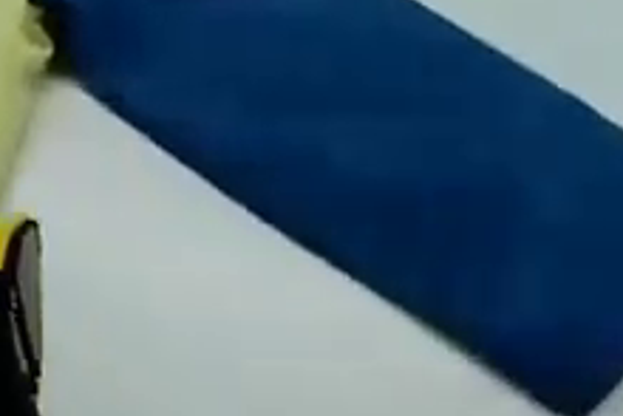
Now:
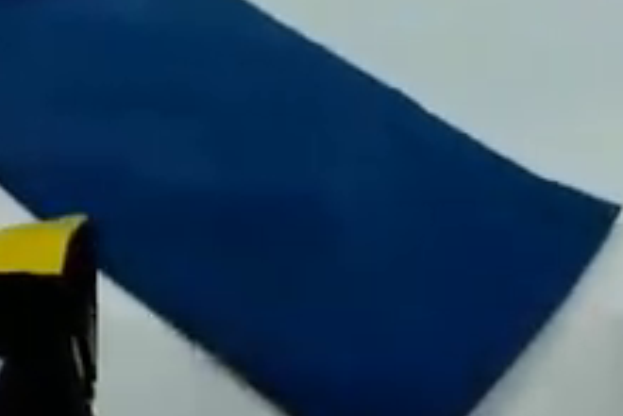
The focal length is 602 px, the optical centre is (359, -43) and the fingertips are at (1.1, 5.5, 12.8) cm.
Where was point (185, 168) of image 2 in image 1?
[369, 153]
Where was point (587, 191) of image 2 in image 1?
out of view
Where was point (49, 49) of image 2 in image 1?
[227, 43]
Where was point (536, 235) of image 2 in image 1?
out of view
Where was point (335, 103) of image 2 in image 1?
[498, 96]
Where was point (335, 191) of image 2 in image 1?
[508, 173]
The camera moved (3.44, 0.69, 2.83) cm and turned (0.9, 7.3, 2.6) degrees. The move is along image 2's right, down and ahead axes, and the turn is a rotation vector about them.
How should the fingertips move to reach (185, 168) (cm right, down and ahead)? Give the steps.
In image 1: (369, 153)
Lens distortion: too large to triangulate
Depth by eye ≈ 16.4 cm
Right of the camera ≈ -5.1 cm
Down from the camera ≈ 6.2 cm
From the fingertips = (right, down, depth) − fingertips = (-5.1, 6.2, 16.4) − (1.1, 5.5, 12.8) = (-6.2, 0.7, 3.6) cm
Between the fingers? no
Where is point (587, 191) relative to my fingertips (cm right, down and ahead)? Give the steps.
In image 1: out of view, so can't triangulate
Depth by eye ≈ 14.6 cm
Right of the camera ≈ 6.2 cm
Down from the camera ≈ 6.3 cm
From the fingertips = (right, down, depth) − fingertips = (6.2, 6.3, 14.6) − (1.1, 5.5, 12.8) = (5.1, 0.8, 1.8) cm
Between the fingers? no
